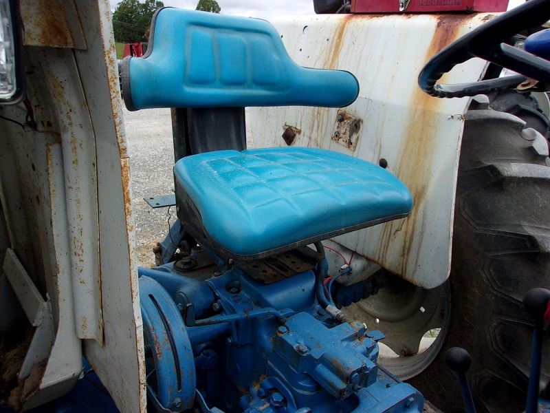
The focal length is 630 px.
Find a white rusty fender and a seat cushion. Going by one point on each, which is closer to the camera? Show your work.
White rusty fender: at (387, 123), depth ≈ 150.8 cm
Seat cushion: at (287, 197), depth ≈ 121.9 cm
Comparison: 121.9 < 150.8
Answer: seat cushion
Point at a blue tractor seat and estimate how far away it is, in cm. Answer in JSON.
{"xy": [254, 177], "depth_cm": 129.3}
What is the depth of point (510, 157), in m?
1.386
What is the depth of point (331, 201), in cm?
123.5
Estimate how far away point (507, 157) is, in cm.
138.7
